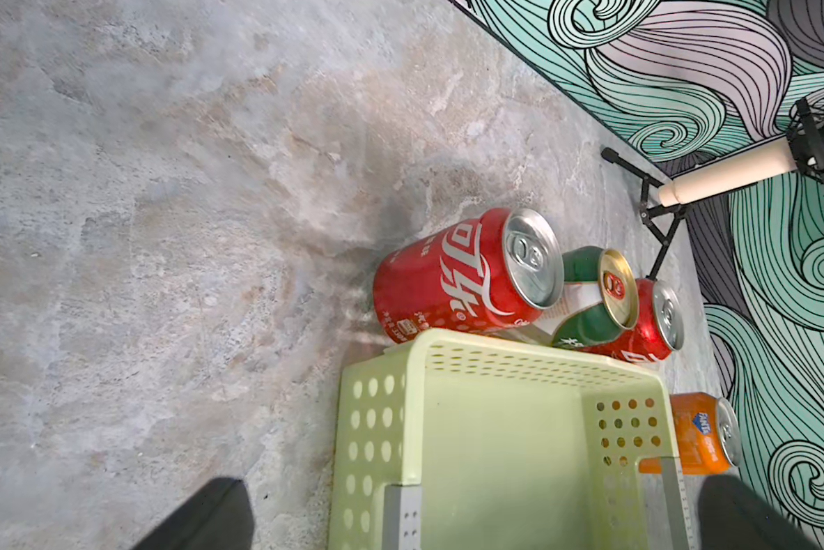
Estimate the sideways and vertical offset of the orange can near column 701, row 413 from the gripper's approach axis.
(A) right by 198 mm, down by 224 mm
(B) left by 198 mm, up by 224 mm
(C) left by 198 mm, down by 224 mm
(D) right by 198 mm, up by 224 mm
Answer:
A
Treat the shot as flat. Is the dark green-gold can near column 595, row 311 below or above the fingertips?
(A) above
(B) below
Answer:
A
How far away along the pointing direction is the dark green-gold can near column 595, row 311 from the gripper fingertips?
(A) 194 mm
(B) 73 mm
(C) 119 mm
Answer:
A
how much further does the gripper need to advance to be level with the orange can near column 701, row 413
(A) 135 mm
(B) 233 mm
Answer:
B
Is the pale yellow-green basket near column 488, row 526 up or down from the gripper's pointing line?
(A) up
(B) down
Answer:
B
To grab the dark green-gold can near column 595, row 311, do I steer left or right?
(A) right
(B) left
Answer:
A
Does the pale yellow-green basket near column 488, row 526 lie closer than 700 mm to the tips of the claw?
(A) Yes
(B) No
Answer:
A
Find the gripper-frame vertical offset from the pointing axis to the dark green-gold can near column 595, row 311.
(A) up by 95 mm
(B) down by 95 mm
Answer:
B
